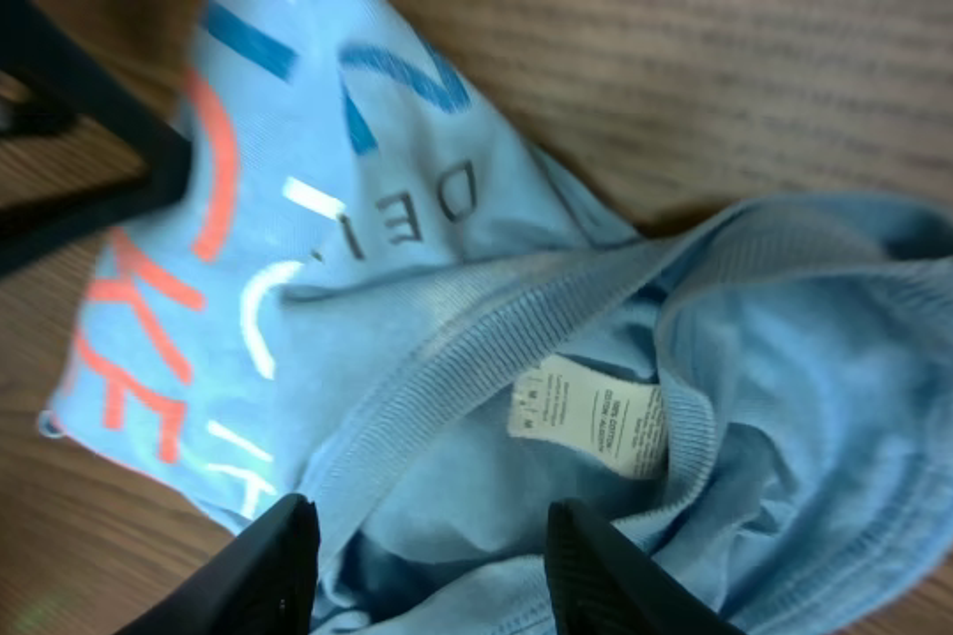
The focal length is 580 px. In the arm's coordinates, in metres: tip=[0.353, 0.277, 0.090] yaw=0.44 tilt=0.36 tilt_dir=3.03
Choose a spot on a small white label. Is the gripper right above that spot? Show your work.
Small white label: pixel (582, 409)
Spot straight below the gripper: (525, 355)
Gap right in the image ≈ 0.019 m
Gap up in the image ≈ -0.006 m
Image right, in the arm's axes = (cos(yaw), sin(yaw)) = (cos(0.44), sin(0.44)) = (0.905, 0.426)
Image up, in the arm's axes = (-sin(yaw), cos(yaw)) = (-0.426, 0.905)
Move = gap right × image right + gap up × image up = 0.019 × (0.905, 0.426) + (-0.006) × (-0.426, 0.905) = (0.020, 0.003) m
Goal = tip + move = (0.353, 0.277) + (0.020, 0.003) = (0.373, 0.280) m
Length of the move = √(0.020² + 0.003²) = 0.02022 m
Lined up (within 0.02 m)? 0.02022 ≥ 0.02, so no
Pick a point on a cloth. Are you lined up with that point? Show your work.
Cloth: pixel (382, 259)
Spot straight below the gripper: (525, 355)
Gap right in the image ≈ -0.035 m
Gap up in the image ≈ 0.034 m
Image right, in the arm's axes = (cos(yaw), sin(yaw)) = (cos(0.44), sin(0.44)) = (0.905, 0.426)
Image up, in the arm's axes = (-sin(yaw), cos(yaw)) = (-0.426, 0.905)
Move = gap right × image right + gap up × image up = -0.035 × (0.905, 0.426) + 0.034 × (-0.426, 0.905) = (-0.046, 0.016) m
Goal = tip + move = (0.353, 0.277) + (-0.046, 0.016) = (0.307, 0.293) m
Length of the move = √((-0.046)² + 0.016²) = 0.049 m
Lined up (within 0.02 m)? 0.049 ≥ 0.02, so no
